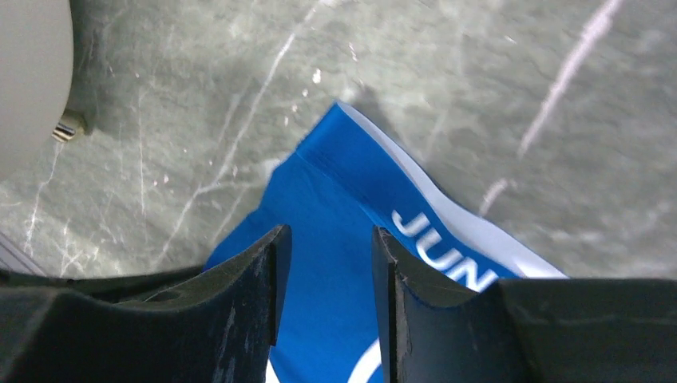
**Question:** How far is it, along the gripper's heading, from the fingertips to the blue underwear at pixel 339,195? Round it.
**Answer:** 3cm

